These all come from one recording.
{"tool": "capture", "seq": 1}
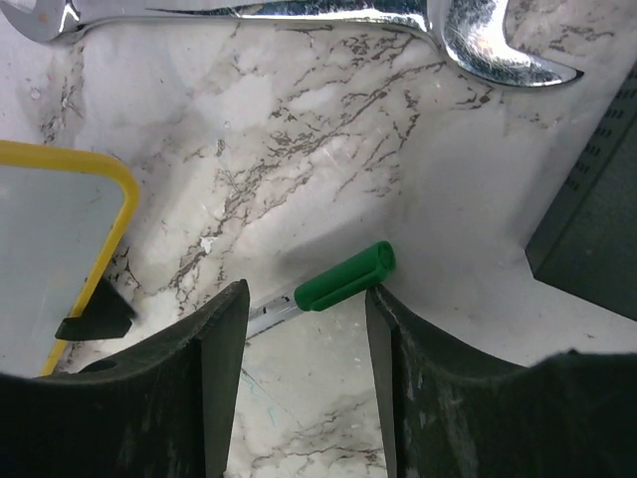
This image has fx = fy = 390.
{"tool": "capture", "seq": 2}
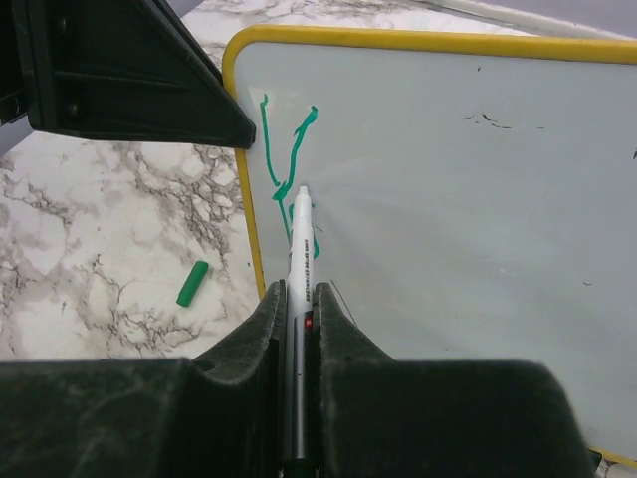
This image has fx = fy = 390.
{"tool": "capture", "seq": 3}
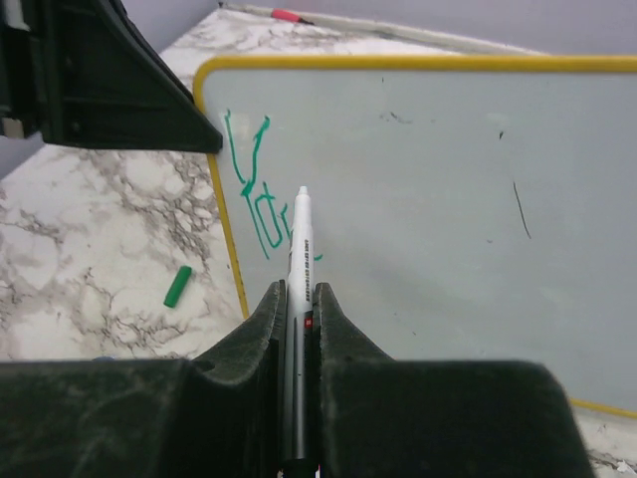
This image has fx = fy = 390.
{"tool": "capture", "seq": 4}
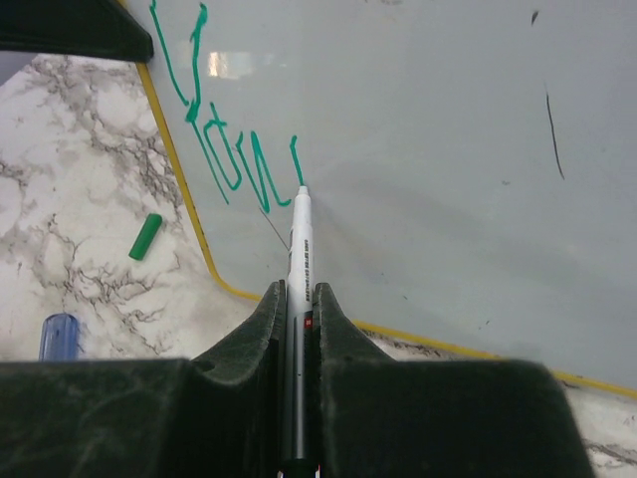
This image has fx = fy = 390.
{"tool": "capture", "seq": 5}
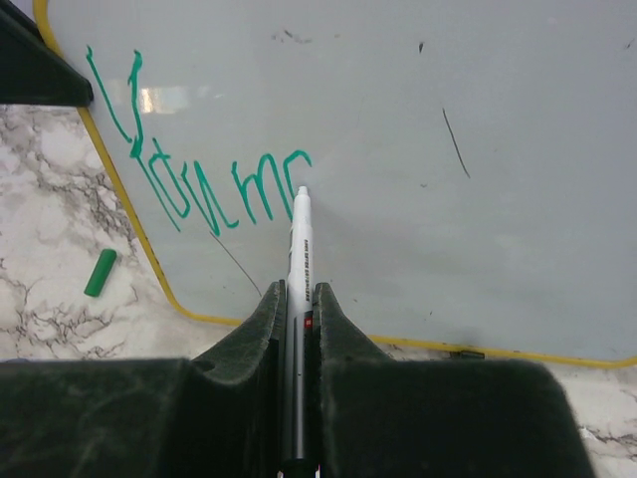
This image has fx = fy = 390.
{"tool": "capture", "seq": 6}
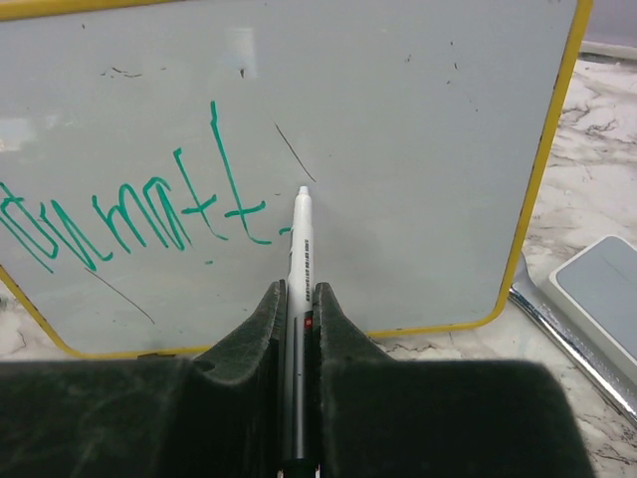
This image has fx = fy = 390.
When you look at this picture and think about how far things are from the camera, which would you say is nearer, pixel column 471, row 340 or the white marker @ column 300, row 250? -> The white marker @ column 300, row 250.
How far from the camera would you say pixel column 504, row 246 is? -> 21.2 cm.
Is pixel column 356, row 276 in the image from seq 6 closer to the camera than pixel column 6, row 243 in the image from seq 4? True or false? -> True.
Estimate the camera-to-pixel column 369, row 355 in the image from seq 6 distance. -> 8.2 cm.
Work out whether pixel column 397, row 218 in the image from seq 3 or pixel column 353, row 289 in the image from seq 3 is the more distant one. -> Pixel column 353, row 289 in the image from seq 3.
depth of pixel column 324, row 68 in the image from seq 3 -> 18.5 cm.
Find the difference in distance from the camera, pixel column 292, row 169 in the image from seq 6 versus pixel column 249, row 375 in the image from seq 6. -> 11.6 cm.
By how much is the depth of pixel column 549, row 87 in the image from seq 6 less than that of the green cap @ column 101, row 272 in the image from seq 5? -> 17.2 cm.
